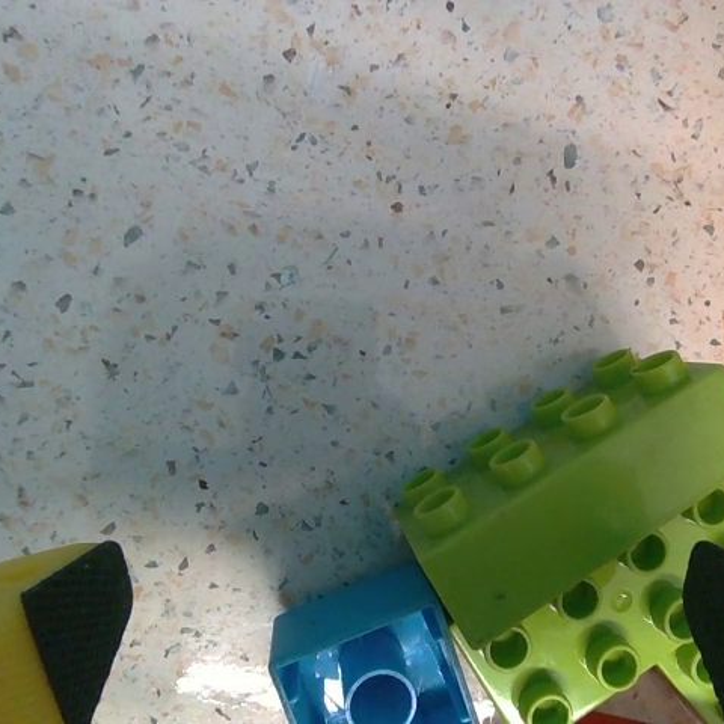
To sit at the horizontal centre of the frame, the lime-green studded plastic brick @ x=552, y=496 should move left.
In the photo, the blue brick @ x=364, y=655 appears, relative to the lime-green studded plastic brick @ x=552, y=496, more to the left.
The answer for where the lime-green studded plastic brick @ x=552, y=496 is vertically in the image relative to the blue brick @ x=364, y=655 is up.
